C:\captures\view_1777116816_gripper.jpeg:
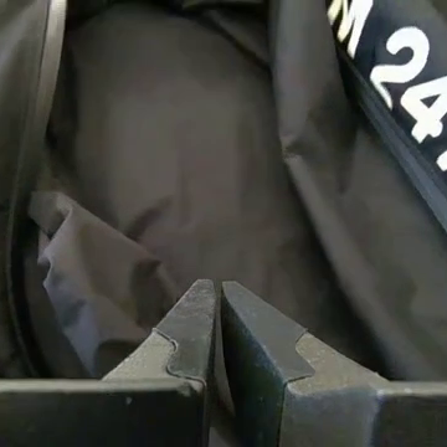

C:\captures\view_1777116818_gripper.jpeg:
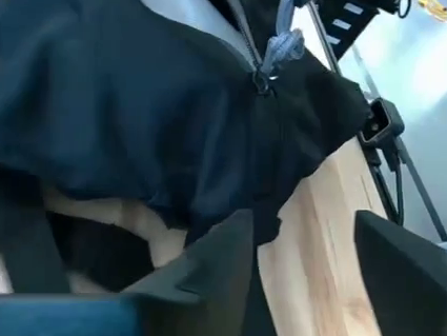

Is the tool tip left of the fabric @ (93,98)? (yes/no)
No

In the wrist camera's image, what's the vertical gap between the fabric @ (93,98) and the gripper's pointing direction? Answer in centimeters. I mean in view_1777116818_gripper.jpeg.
up: 2.7

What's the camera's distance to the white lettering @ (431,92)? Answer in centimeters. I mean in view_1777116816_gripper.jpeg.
17.7

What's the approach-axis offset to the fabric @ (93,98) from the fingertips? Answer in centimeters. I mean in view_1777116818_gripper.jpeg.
8.6

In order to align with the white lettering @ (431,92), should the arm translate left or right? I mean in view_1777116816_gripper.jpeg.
right

